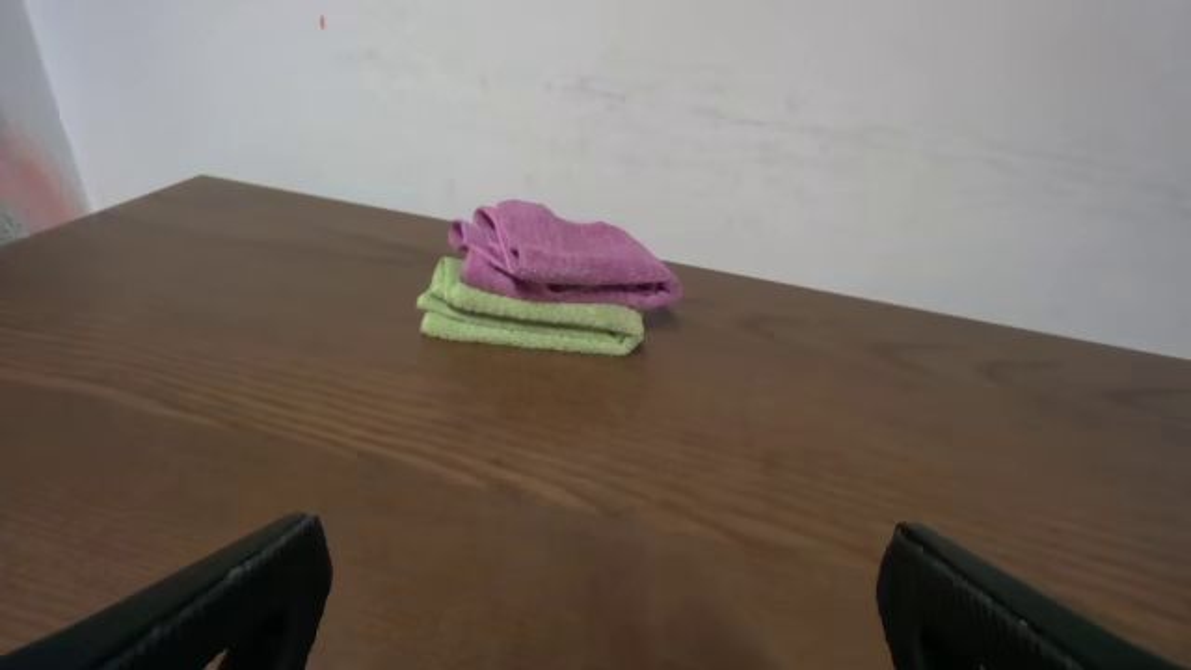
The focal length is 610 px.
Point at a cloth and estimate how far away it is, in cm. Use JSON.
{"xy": [473, 315], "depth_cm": 43.6}
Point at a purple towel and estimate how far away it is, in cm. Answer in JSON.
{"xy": [548, 259], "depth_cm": 42.1}
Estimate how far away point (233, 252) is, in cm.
52.3
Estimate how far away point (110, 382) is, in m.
0.360
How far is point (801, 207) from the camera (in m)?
0.606
